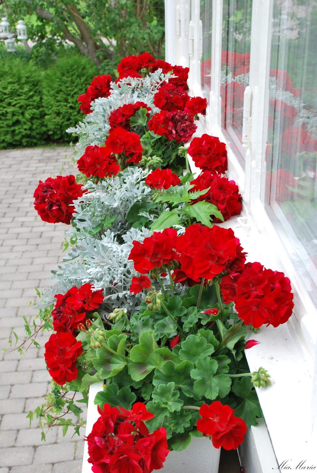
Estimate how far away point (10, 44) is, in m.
8.594
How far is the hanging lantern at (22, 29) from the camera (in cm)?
790.2
